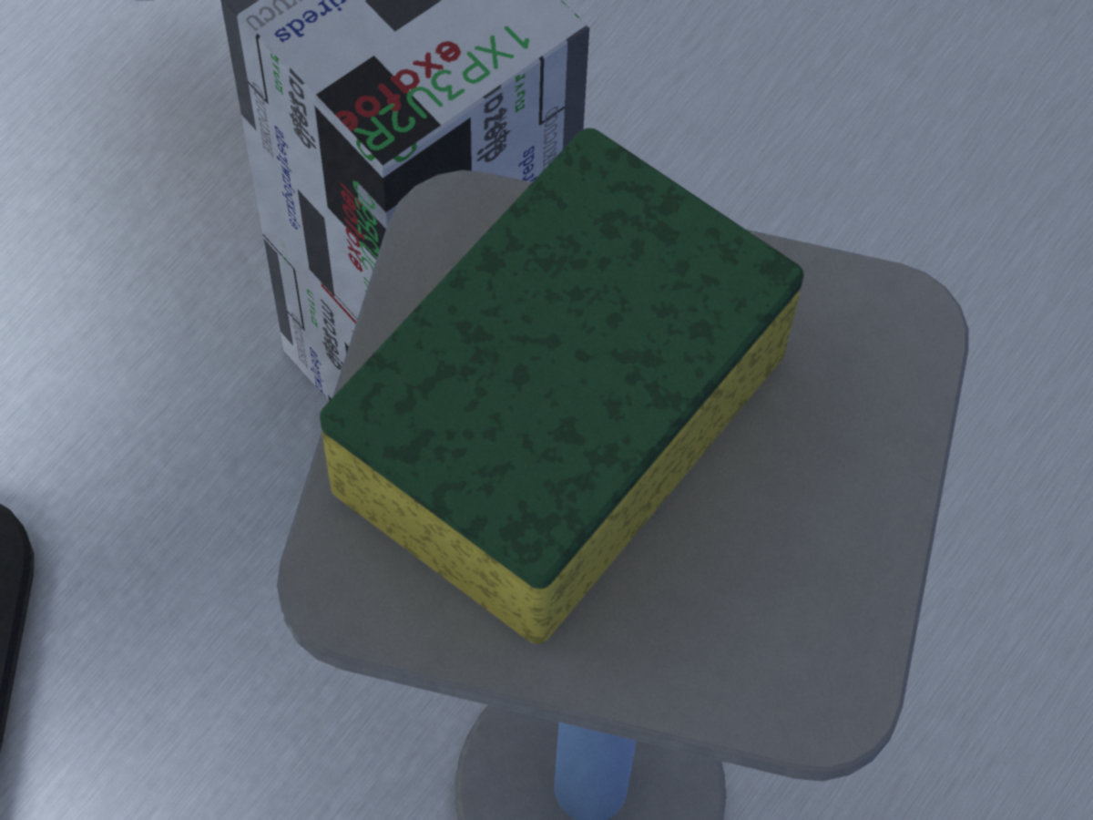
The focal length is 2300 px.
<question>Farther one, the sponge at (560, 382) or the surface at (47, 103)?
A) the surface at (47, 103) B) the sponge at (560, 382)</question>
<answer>A</answer>
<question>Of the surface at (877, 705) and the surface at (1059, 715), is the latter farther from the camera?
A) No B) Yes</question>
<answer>B</answer>
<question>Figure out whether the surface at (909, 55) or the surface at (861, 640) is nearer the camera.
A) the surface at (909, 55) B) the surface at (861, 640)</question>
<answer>B</answer>
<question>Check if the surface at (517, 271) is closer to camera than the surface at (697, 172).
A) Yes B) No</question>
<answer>A</answer>
